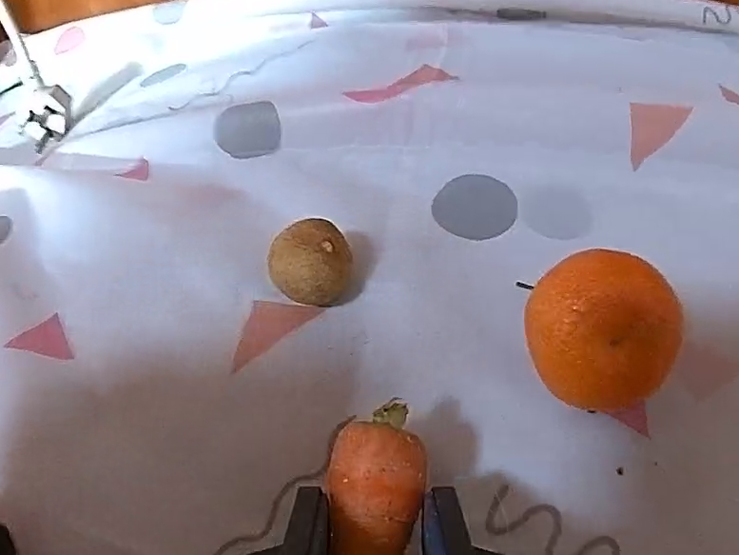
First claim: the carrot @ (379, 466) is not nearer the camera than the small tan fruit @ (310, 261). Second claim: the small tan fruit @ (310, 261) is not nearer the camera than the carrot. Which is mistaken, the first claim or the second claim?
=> the first claim
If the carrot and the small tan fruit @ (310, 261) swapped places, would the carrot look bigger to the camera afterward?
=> no
